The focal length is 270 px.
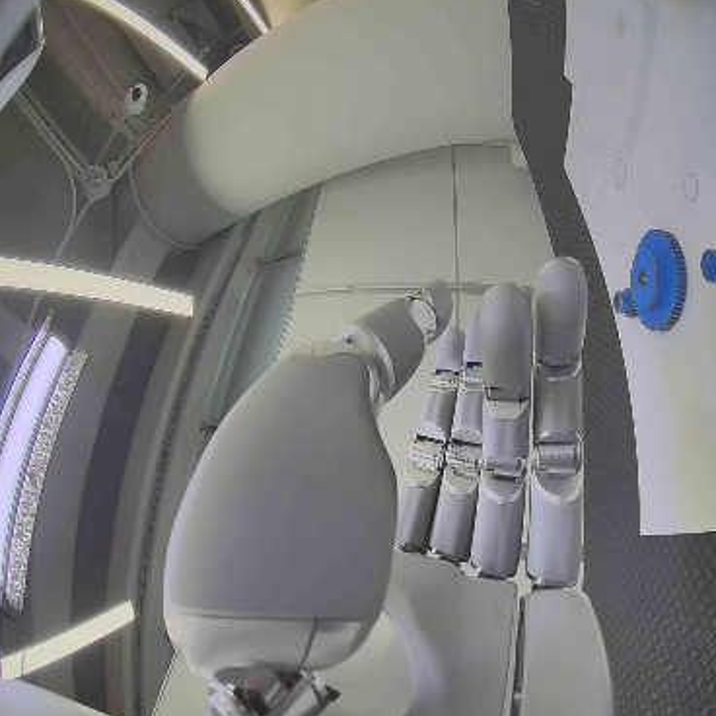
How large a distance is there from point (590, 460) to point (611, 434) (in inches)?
2.99

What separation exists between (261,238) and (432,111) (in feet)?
4.733

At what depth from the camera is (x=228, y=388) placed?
1565mm

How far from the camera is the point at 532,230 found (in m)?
1.043

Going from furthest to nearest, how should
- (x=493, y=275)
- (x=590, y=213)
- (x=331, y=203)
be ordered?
1. (x=331, y=203)
2. (x=493, y=275)
3. (x=590, y=213)

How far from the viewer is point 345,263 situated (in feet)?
4.465

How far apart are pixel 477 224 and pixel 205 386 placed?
1.667m

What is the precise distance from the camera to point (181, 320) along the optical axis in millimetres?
1466

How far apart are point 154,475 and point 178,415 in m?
0.303

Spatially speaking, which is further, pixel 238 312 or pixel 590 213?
pixel 238 312

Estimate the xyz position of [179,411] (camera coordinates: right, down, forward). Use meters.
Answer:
(-1.026, 0.216, 1.321)

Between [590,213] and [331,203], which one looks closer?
[590,213]

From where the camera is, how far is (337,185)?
66.03 inches

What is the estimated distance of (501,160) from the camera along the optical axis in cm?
127.5

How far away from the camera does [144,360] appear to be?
54.52 inches

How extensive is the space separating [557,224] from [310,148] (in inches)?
48.51

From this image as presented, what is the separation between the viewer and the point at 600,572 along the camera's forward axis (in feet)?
0.592

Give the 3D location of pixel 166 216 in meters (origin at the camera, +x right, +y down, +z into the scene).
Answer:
(-1.293, -0.795, 1.470)

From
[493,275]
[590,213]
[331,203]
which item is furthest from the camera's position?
[331,203]

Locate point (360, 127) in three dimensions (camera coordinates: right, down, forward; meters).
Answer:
(0.000, -0.893, 1.121)

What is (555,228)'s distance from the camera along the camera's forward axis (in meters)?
0.392

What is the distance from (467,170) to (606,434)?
149.1cm
